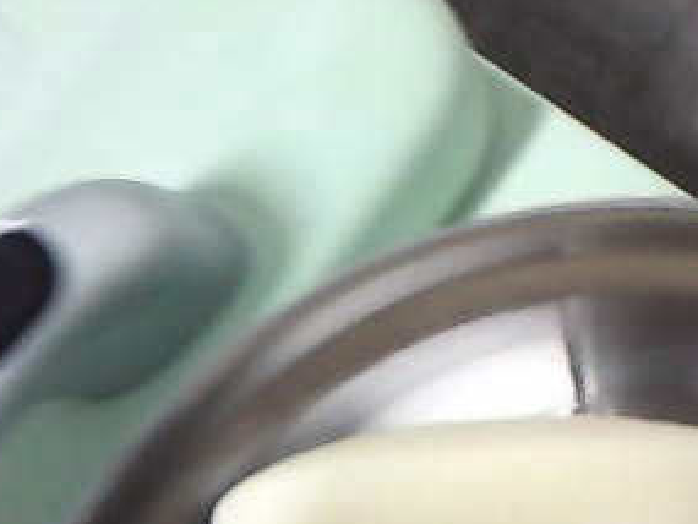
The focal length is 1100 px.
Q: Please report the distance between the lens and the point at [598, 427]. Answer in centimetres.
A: roughly 9.6 centimetres
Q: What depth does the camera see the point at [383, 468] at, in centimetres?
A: roughly 9.5 centimetres
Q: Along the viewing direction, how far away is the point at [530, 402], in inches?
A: roughly 5.5 inches
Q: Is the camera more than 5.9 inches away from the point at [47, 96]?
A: yep
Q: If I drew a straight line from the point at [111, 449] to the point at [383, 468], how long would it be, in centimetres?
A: roughly 11.0 centimetres
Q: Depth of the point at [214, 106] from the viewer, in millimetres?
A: roughly 207 millimetres
